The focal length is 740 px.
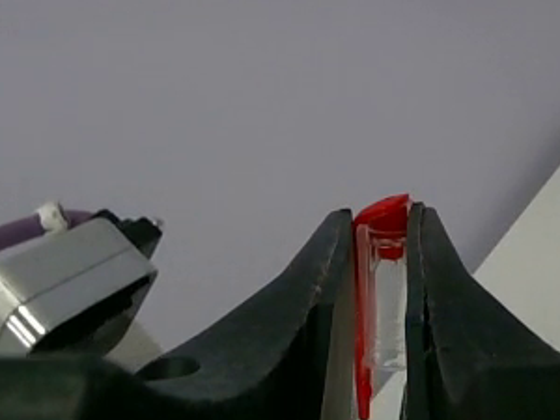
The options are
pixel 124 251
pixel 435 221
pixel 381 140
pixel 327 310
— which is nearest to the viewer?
pixel 327 310

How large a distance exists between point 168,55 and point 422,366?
53.7cm

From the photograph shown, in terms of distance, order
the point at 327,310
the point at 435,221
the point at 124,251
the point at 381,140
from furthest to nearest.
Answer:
the point at 381,140, the point at 124,251, the point at 435,221, the point at 327,310

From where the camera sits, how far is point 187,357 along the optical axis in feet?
0.271

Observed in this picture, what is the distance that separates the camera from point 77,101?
1.931 feet

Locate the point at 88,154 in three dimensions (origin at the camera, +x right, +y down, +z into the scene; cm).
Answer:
(-14.5, -4.5, 60.3)

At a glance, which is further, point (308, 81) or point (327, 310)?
point (308, 81)

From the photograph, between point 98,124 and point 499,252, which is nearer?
point 98,124

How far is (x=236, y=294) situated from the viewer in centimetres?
65.8

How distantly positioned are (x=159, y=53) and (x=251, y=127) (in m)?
0.093

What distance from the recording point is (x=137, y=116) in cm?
59.9

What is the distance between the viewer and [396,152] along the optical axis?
0.644m

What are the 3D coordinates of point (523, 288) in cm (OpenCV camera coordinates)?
(20.3, 6.7, 60.4)

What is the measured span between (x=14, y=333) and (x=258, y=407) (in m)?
0.154

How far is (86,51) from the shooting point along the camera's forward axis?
57.9 cm

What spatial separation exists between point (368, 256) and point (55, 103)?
1.589ft

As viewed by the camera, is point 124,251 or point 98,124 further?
point 98,124

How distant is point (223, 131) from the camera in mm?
614

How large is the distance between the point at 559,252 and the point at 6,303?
0.492 metres

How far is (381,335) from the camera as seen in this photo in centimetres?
15.3

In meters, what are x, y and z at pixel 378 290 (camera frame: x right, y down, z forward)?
(0.020, 0.016, 0.152)

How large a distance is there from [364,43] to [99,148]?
227mm

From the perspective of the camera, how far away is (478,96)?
2.101 ft
